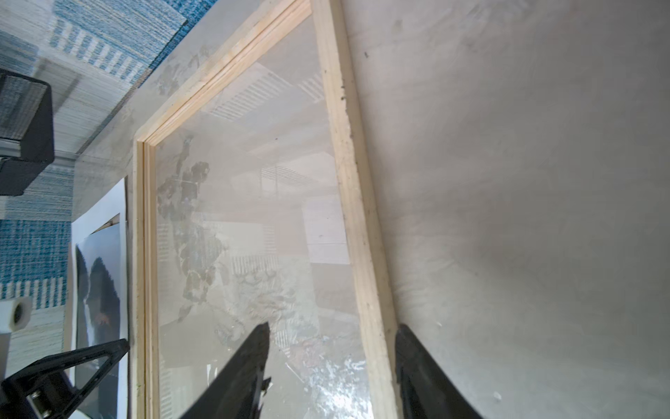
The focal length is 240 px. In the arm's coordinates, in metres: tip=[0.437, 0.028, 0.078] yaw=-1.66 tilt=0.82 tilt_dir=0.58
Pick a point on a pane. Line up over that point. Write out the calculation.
Pane: pixel (254, 255)
Spot straight below the gripper: (377, 311)
Offset right in the image ≈ -0.117 m
Offset up in the image ≈ 0.027 m
Image right, in the arm's axes = (cos(yaw), sin(yaw)) = (cos(-1.66), sin(-1.66)) = (-0.089, -0.996)
Image up, in the arm's axes = (-sin(yaw), cos(yaw)) = (0.996, -0.089)
Move = offset right · image right + offset up · image up = -0.117 · (-0.089, -0.996) + 0.027 · (0.996, -0.089) = (0.037, 0.114) m
New position = tip + move = (0.437, 0.028) + (0.037, 0.114) = (0.474, 0.142) m
Distance to move = √(0.037² + 0.114²) = 0.120 m
Already lined up (within 0.02 m)? 0.120 ≥ 0.02, so no
